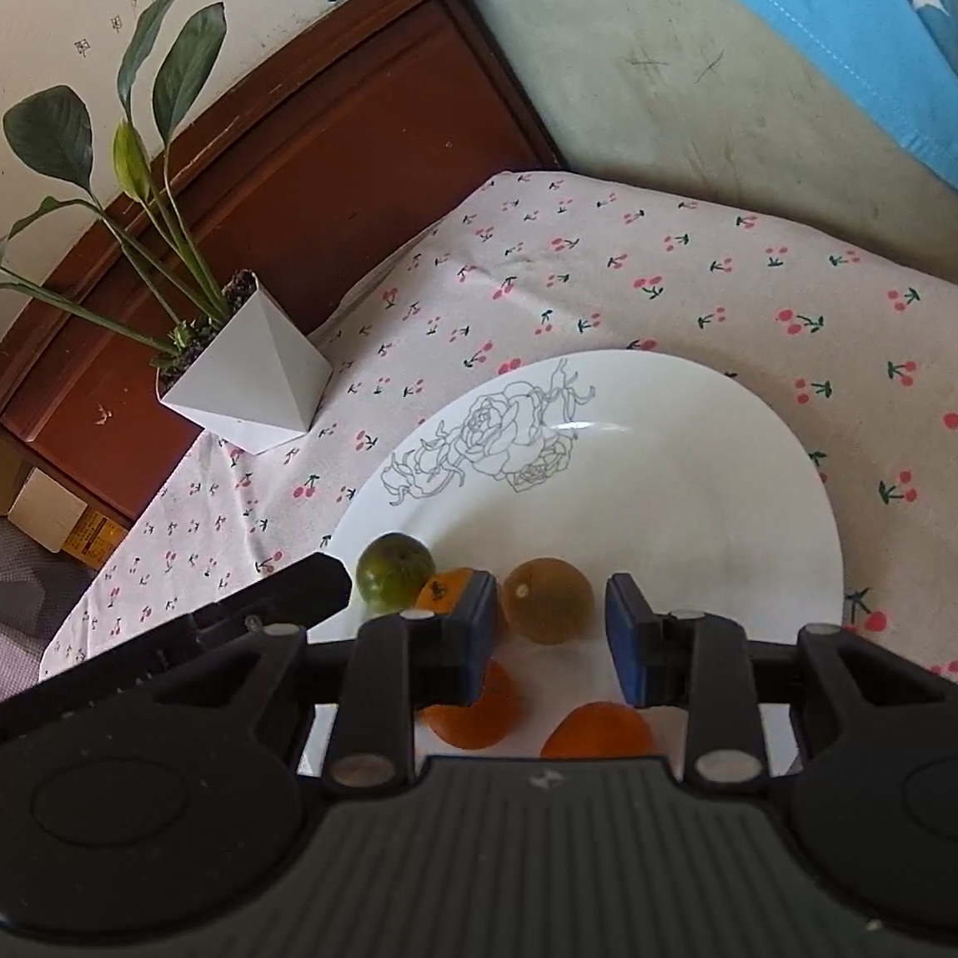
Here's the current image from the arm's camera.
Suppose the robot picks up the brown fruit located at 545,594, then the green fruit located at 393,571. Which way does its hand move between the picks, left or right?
Left.
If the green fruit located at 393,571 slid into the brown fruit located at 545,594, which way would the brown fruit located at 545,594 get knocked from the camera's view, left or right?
Right.
